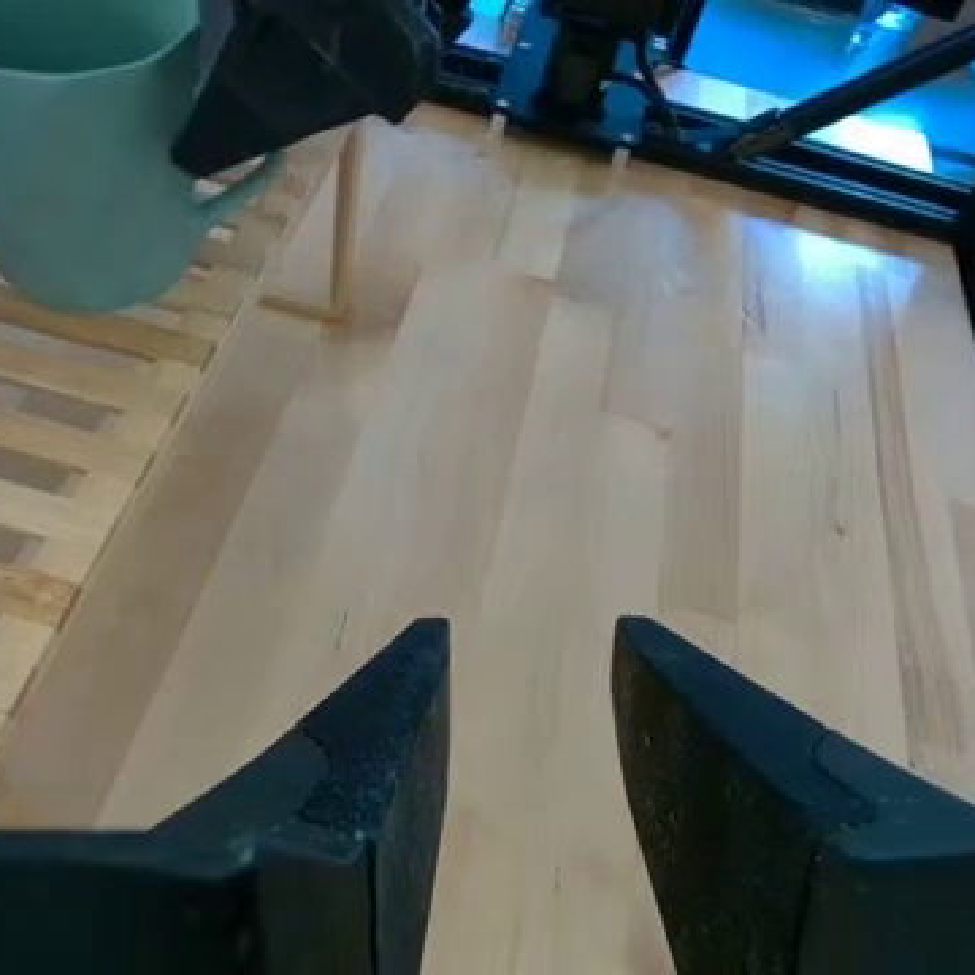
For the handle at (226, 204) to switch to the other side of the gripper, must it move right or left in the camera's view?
right
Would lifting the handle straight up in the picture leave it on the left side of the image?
yes
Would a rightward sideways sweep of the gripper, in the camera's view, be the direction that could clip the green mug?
no
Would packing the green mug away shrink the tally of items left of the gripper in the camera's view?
yes
